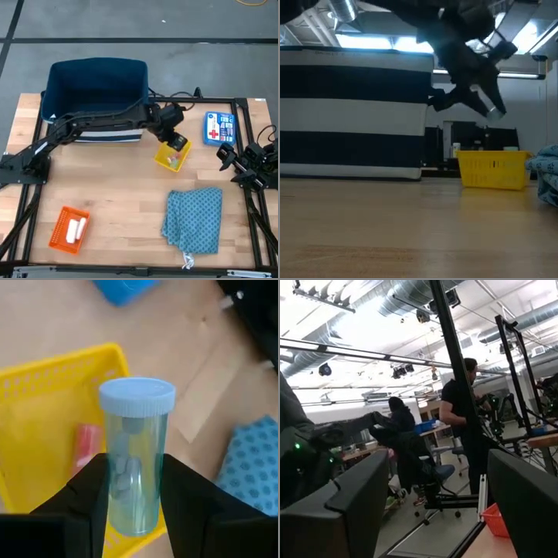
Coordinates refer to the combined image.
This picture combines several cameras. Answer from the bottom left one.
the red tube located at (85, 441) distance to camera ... 219mm.
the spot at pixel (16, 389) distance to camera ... 179mm.
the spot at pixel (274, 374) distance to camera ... 427mm.
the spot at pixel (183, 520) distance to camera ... 76mm.
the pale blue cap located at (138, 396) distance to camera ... 77mm.
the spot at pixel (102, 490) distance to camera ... 78mm.
